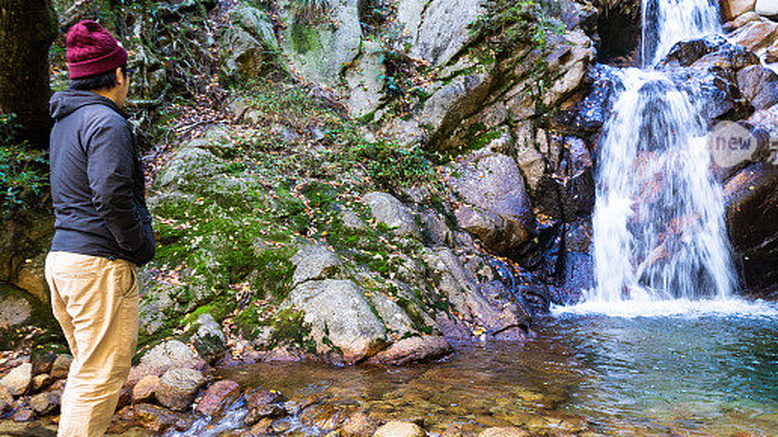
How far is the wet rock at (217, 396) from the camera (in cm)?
400.4
